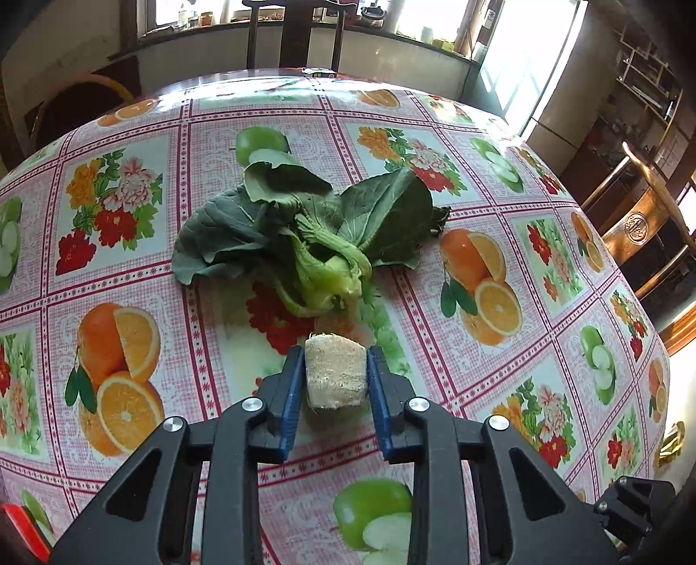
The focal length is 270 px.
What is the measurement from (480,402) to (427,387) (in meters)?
0.04

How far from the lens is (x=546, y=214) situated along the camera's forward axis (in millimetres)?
228

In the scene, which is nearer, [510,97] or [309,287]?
[309,287]

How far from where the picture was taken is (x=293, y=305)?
13.1 cm

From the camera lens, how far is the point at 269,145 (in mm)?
180

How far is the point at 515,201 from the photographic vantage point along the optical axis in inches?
8.65

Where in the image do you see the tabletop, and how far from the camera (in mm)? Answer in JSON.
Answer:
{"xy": [543, 361], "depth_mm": 156}

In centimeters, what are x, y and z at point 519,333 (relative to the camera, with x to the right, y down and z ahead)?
(14.0, 3.7, 16.4)

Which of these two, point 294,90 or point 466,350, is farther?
point 294,90

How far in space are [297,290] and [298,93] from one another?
0.20 meters

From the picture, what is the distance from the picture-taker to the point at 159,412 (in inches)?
4.10

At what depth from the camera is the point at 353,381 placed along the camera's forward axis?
0.343ft

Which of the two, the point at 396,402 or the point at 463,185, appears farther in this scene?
the point at 463,185

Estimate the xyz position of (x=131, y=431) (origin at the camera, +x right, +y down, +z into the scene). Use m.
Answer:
(-0.106, 0.077, 0.094)

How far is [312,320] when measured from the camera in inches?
5.64

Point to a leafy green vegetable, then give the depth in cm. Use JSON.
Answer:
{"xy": [312, 230], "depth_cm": 14.6}

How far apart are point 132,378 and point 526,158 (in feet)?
1.57

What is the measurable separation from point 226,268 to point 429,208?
13.1cm

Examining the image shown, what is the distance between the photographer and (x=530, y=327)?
169mm
